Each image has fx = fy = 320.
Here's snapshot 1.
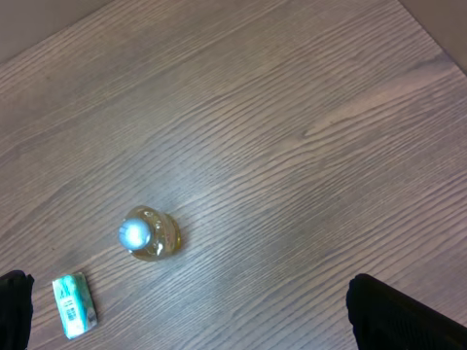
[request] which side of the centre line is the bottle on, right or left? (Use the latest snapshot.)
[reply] left
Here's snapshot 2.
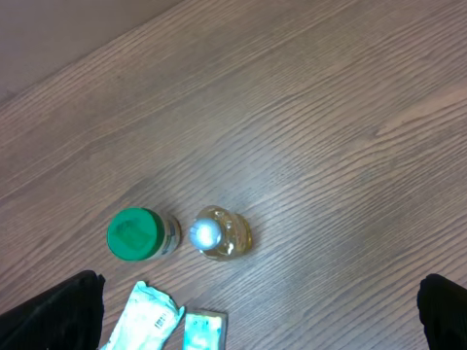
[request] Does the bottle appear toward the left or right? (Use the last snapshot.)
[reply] left
